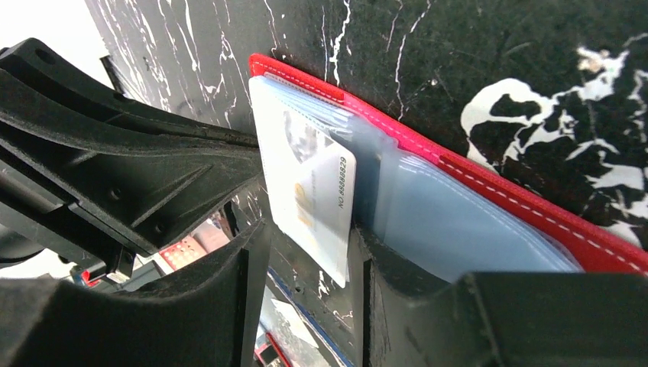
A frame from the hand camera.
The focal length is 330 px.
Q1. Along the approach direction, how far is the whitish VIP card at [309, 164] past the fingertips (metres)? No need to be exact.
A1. 0.01 metres

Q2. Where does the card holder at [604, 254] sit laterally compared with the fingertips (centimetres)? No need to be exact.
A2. right by 7 centimetres

